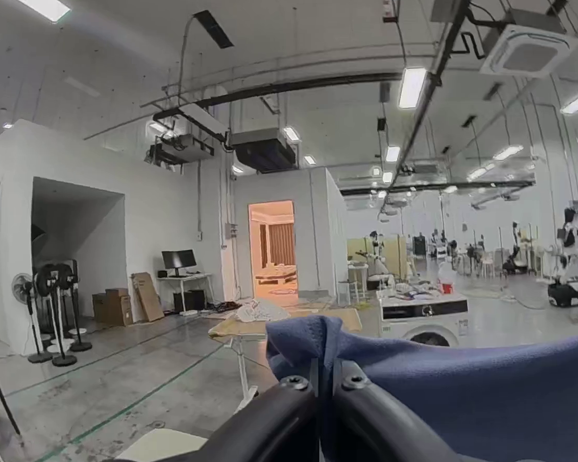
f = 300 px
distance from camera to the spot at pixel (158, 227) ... 5.78 m
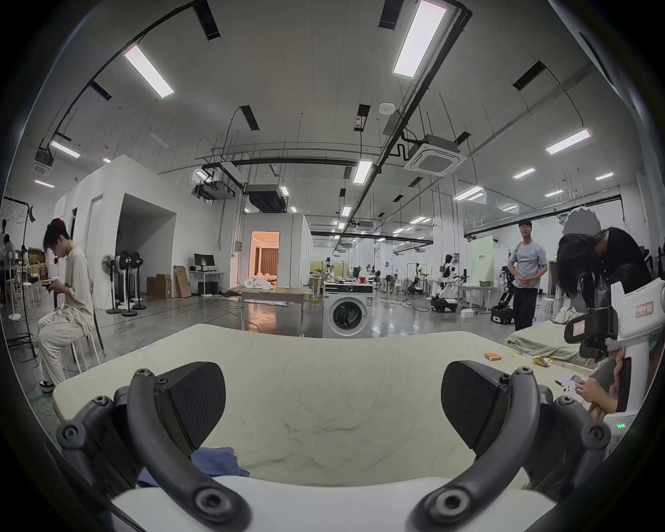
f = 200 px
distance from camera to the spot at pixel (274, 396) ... 0.54 m
